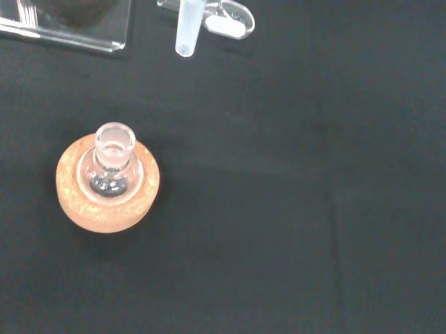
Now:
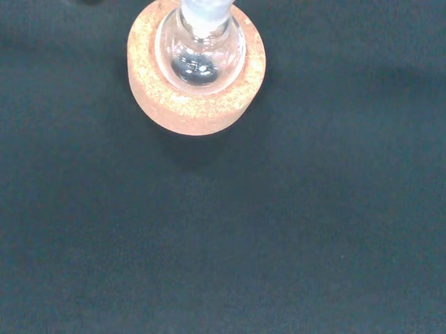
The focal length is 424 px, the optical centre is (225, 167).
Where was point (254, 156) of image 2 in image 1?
[154, 246]
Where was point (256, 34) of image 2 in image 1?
[152, 160]
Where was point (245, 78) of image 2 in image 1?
[144, 192]
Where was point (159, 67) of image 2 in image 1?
[80, 186]
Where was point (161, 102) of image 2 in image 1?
[80, 212]
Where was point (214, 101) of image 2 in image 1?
[120, 209]
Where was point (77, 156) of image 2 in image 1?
[15, 255]
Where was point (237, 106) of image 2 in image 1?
[137, 212]
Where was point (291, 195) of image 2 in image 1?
[182, 274]
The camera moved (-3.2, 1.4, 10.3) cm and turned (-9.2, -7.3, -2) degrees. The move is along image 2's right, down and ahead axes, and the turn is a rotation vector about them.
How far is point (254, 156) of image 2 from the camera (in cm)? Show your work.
In image 1: (154, 246)
Lens distortion: small
Corrected for the turn = (154, 246) rotated by (9.2, 7.3, 2) degrees = (208, 175)
Disparity in x = 208 - 254 = -46 px
Pixels from centre = 208 - 225 = -17 px
Depth = (focal length * move right - pixels from centre * move ahead) / disparity = (424 * (-3.2) - (-17) * 10.3) / (-46) = (-1356.8 - (-175.1)) / (-46) = -1181.7 / (-46) = 25.7 cm
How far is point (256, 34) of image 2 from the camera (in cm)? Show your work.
In image 1: (152, 160)
Lens distortion: small
Corrected for the turn = (152, 160) rotated by (9.2, 7.3, 2) degrees = (208, 90)
Disparity in y = 90 - 34 = 56 px
Pixels from centre = 90 - 167 = -77 px
Depth = (focal length * move down - pixels from centre * move ahead) / disparity = (424 * 1.4 - (-77) * 10.3) / 56 = (593.6 - (-793.1)) / 56 = 1386.7 / 56 = 24.8 cm
